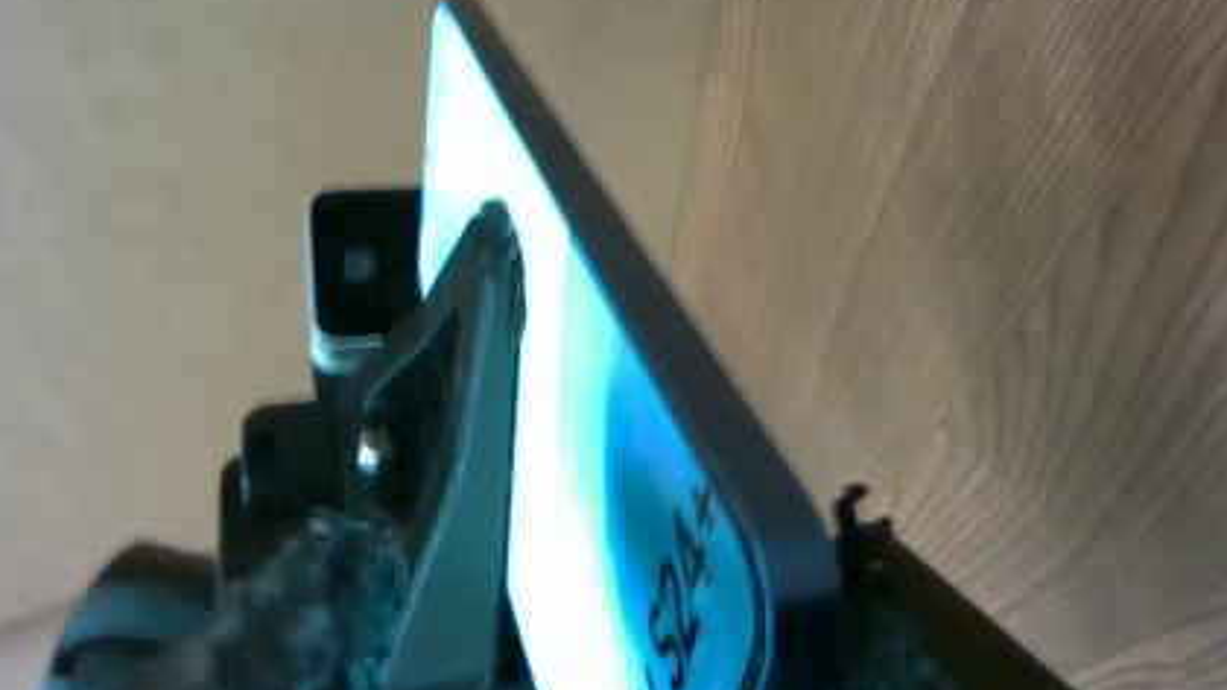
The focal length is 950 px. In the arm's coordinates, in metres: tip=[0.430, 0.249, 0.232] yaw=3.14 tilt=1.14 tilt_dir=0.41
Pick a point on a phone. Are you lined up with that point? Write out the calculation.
Phone: pixel (673, 565)
Going straight down, the gripper lands at: (668, 542)
Offset right in the image ~ 0.002 m
Offset up in the image ~ -0.002 m
Image right, in the arm's axes = (cos(yaw), sin(yaw)) = (cos(3.14), sin(3.14)) = (-1.000, 0.002)
Image up, in the arm's axes = (-sin(yaw), cos(yaw)) = (-0.002, -1.000)
Move = offset right * image right + offset up * image up = 0.002 * (-1.000, 0.002) + (-0.002) * (-0.002, -1.000) = (-0.002, 0.002) m
Goal = tip + move = (0.430, 0.249) + (-0.002, 0.002) = (0.428, 0.251) m
Distance to move = sqrt((-0.002)**2 + 0.002**2) = 0.003 m
Lined up (within 0.02 m)? 0.003 < 0.02, so yes
